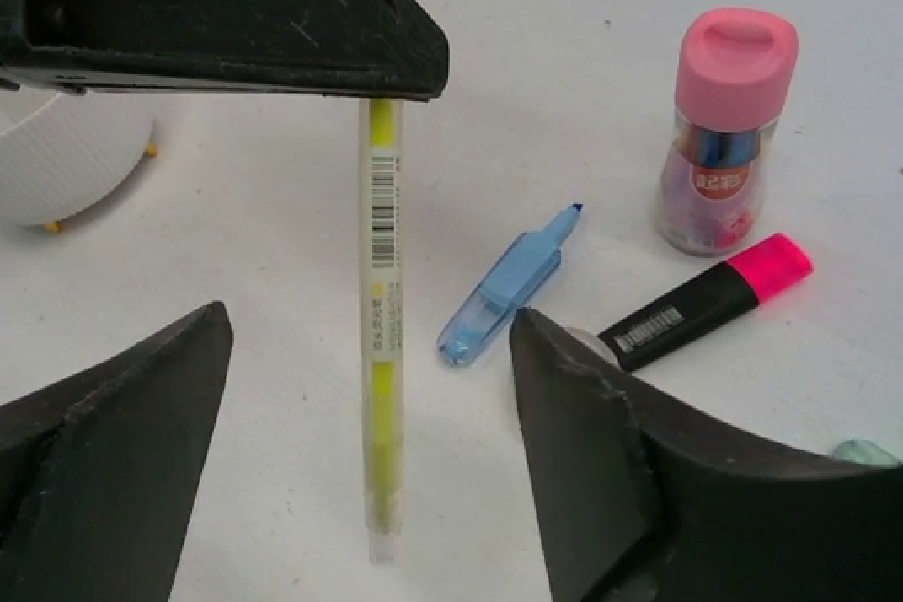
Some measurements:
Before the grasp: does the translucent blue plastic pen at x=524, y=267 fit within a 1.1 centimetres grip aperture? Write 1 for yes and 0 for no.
0
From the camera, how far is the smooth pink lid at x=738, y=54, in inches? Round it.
Approx. 10 inches.
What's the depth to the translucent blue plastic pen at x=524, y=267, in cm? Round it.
Approx. 35 centimetres.
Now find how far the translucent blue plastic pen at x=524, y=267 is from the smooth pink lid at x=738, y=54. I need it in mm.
Approx. 144 millimetres.
